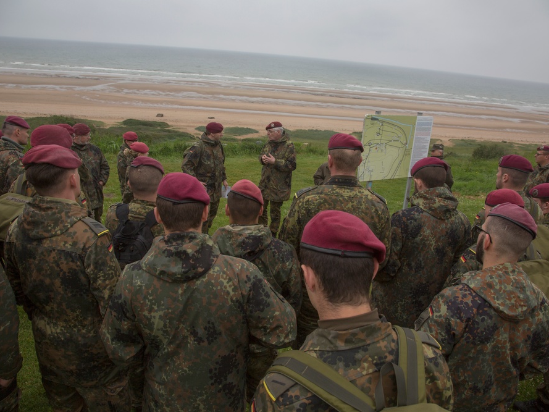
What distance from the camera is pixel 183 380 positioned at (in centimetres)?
232

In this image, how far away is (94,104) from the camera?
3503 centimetres

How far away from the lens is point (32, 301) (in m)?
2.93

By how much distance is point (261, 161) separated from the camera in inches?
316

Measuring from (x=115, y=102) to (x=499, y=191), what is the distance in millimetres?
39316

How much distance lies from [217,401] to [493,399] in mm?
1854

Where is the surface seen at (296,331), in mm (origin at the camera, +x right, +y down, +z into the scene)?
(142, 820, 2398)

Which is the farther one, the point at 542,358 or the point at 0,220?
the point at 0,220

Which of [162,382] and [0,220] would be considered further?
[0,220]

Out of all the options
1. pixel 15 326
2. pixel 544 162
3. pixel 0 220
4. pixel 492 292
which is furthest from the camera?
pixel 544 162

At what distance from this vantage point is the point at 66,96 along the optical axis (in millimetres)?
38174

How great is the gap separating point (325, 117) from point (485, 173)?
80.2 ft

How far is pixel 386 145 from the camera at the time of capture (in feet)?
22.0

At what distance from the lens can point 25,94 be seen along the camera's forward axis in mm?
37396

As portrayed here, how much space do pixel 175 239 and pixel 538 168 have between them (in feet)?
29.0

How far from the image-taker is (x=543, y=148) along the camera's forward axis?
7.93 metres

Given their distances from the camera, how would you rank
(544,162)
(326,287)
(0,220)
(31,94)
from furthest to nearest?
(31,94) > (544,162) > (0,220) > (326,287)

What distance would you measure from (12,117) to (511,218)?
684 centimetres

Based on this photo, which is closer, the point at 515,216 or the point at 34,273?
the point at 515,216

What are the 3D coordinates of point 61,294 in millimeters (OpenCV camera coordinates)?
(-1597, 662, 2779)

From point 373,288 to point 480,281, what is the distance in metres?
1.96

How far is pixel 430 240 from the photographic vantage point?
3.64 m

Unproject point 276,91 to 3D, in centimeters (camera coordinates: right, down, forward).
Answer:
(32, -1851, 5938)
